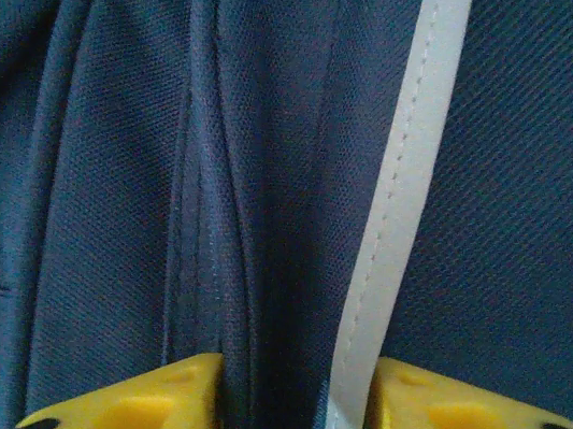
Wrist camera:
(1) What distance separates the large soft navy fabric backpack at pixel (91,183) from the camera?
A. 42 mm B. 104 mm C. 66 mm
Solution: B
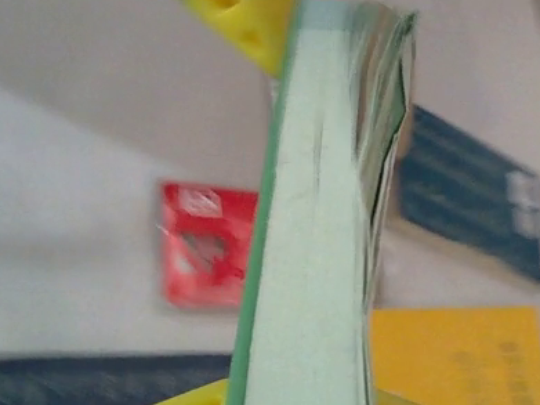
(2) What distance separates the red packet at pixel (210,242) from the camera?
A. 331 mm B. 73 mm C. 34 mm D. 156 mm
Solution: A
